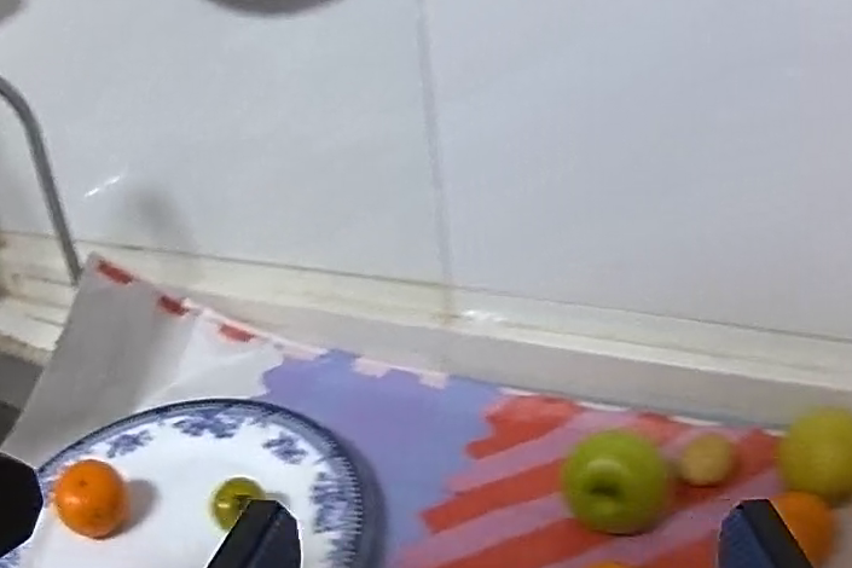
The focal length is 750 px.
Input: Which way should the wrist camera pan, right or left, to push the yellow-green fruit near (827, 455) out of the image soonest?
A: right
B: left
Output: B
Input: A vertical line sweeps across the photo from left to right. Which does it reach last, the curved tap or the green apple?
A: the curved tap
B: the green apple
Output: B
Input: If this camera image were flipped horizontally twice, which side of the green apple would the yellow-green fruit near (827, 455) be on: right or left?
A: left
B: right
Output: B
Input: Suppose a toy car drives from the curved tap straight to the photo's left side. Does it have to cross the middle of the photo?
A: no
B: yes
Output: A
